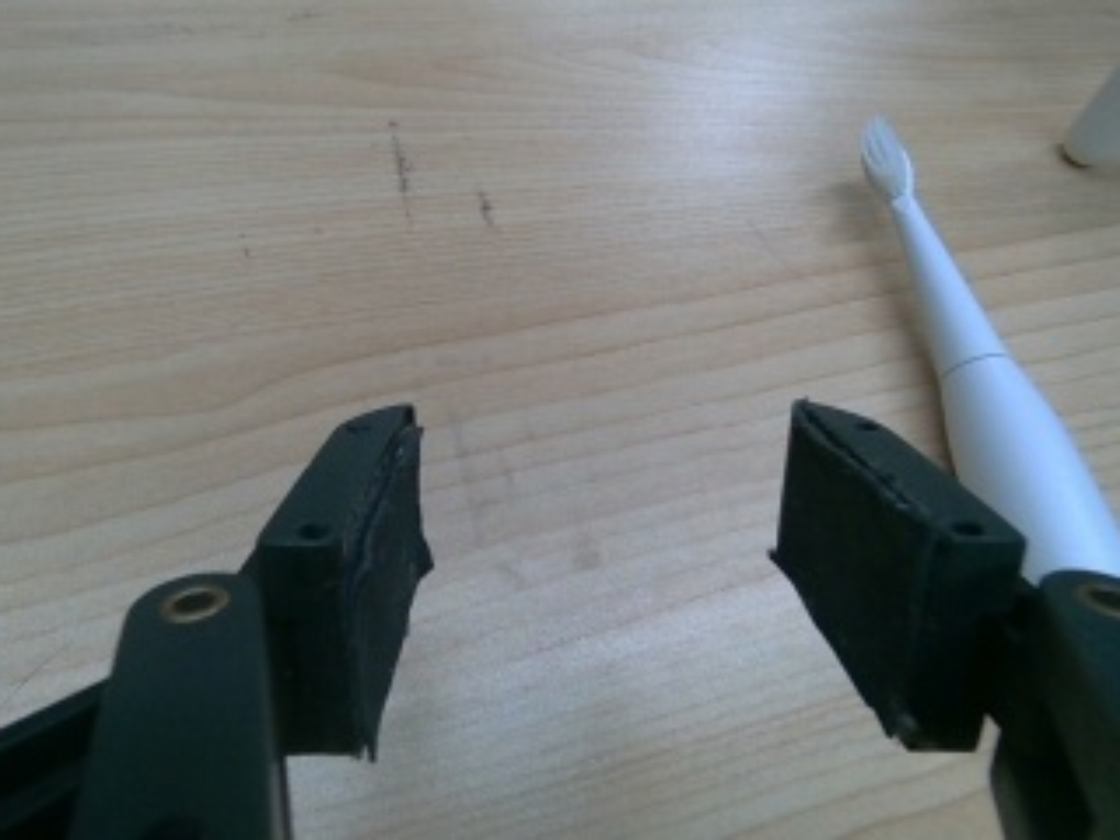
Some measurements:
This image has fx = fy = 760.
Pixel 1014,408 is 1.8 cm above the table.
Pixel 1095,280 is 0.0 cm above the table.
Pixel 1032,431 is 1.9 cm above the table.
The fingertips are 4.9 cm off the table.
